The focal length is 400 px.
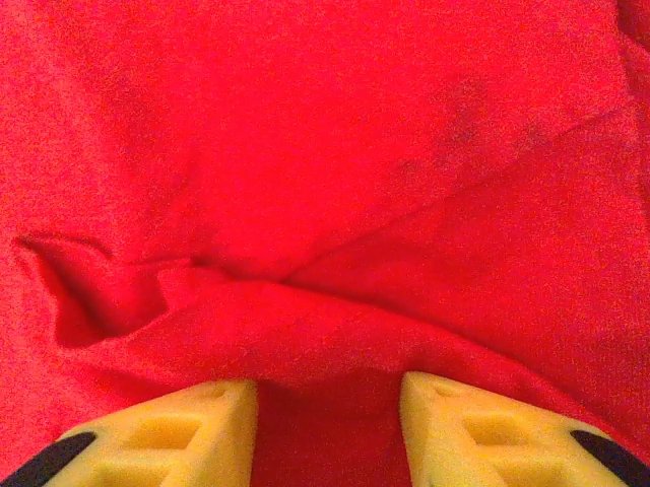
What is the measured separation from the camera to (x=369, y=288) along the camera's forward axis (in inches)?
3.62

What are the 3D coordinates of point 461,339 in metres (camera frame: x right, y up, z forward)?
(0.030, -0.022, 0.088)

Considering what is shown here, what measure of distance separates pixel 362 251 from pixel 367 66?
0.041m

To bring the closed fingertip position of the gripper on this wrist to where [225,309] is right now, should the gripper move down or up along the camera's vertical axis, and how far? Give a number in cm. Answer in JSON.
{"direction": "up", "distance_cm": 1.9}

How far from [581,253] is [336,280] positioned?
0.172 feet

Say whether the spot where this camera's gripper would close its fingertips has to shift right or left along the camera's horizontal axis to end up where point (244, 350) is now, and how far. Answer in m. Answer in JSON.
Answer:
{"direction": "left", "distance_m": 0.019}

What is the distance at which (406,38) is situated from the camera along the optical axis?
0.279 feet

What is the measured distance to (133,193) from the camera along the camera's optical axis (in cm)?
8.9

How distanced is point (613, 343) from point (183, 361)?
0.093 meters

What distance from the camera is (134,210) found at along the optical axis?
0.089 m

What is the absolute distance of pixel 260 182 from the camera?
0.091 m

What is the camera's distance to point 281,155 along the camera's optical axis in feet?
0.297

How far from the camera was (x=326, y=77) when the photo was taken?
0.288ft

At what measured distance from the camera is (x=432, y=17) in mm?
84

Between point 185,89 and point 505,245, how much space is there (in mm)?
79

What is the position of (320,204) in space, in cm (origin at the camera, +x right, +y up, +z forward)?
(-0.2, 0.8, 8.9)

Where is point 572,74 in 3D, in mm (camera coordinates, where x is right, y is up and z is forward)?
(49, 33, 78)

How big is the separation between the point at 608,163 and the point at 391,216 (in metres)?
0.045

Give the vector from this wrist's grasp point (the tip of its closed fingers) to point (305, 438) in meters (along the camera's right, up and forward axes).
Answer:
(-0.006, -0.014, 0.004)

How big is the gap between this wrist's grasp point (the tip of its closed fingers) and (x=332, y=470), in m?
0.023

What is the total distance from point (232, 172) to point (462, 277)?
0.189 feet

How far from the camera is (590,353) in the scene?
0.277ft
